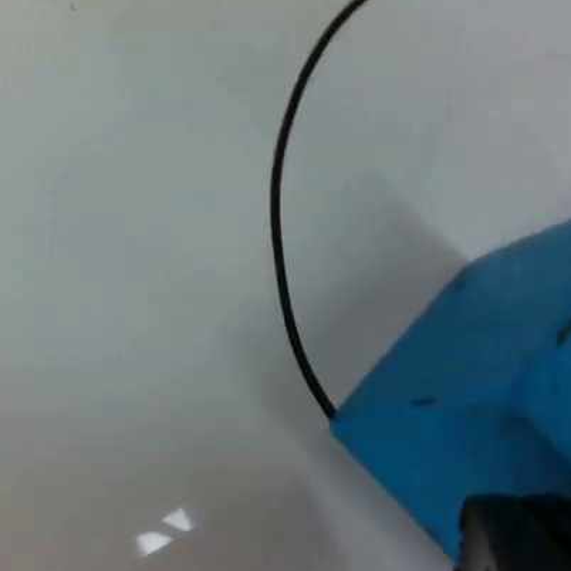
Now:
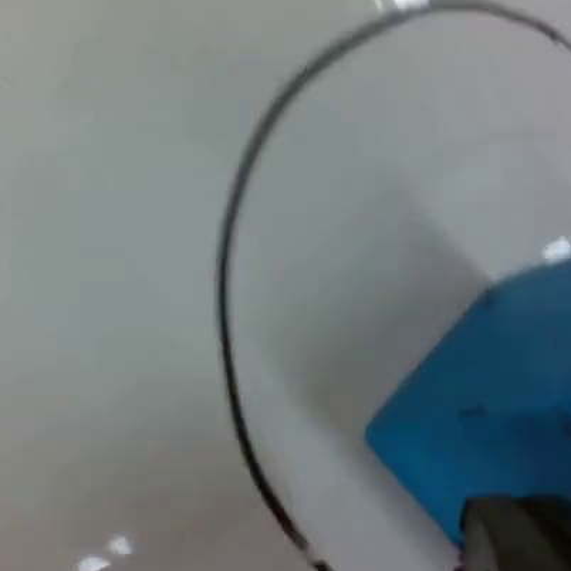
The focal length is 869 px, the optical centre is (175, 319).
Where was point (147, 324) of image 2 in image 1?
[195, 225]
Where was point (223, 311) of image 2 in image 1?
[271, 213]
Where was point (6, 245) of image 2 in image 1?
[57, 146]
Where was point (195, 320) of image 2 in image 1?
[242, 221]
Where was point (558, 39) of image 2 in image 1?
out of view
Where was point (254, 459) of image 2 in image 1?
[303, 357]
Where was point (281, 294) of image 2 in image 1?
[329, 197]
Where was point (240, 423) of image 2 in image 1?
[289, 322]
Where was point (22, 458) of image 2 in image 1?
[75, 350]
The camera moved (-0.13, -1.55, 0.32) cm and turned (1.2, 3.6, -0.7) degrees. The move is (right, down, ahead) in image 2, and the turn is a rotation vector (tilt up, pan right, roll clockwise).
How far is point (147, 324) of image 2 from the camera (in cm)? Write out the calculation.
In image 1: (195, 225)
Lens distortion: small
With the camera's turn undone = (195, 225) rotated by (-1.2, -3.6, 0.7) degrees = (141, 243)
Disparity in y = 243 - 324 = -81 px
Pixels from centre = 243 - 319 = -76 px
Depth = (focal length * move down - pixels from centre * move ahead) / disparity = (869 * (-1.55) - (-76) * 0.32) / (-81) = (-1346.95 - (-24.32)) / (-81) = -1322.63 / (-81) = 16.3 cm
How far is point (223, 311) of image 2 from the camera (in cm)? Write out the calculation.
In image 1: (271, 213)
Lens distortion: small
With the camera's turn undone = (271, 213) rotated by (-1.2, -3.6, 0.7) degrees = (217, 233)
Disparity in y = 233 - 311 = -78 px
Pixels from centre = 233 - 319 = -86 px
Depth = (focal length * move down - pixels from centre * move ahead) / disparity = (869 * (-1.55) - (-86) * 0.32) / (-78) = (-1346.95 - (-27.52)) / (-78) = -1319.43 / (-78) = 16.9 cm
